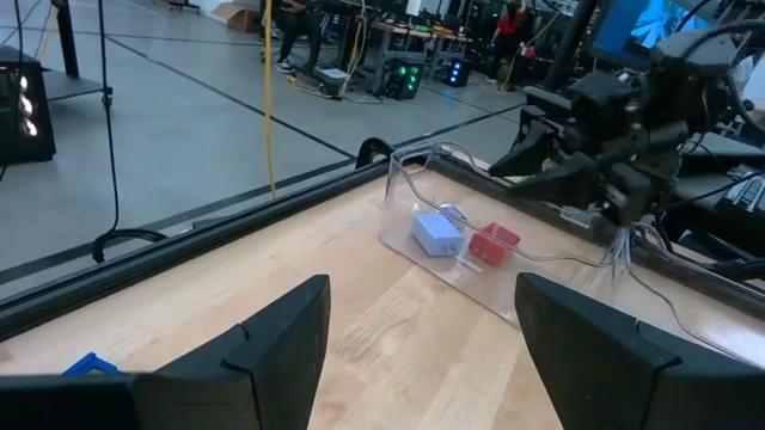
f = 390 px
The approach-axis offset between the TCP and the small light-blue charger block at (436,233) is thirty centimetres.
Relative to my fingers, the small light-blue charger block at (436,233) is on my right.
